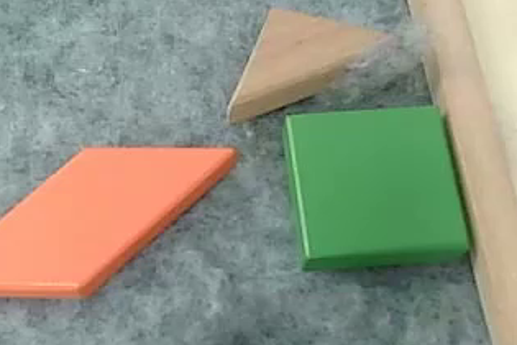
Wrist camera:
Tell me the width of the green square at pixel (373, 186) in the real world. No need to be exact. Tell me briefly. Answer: About 34 mm across.
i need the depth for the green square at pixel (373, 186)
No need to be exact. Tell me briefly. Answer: The depth is 155 mm.
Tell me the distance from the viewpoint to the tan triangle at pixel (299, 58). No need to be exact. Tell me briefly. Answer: About 173 mm from the camera.
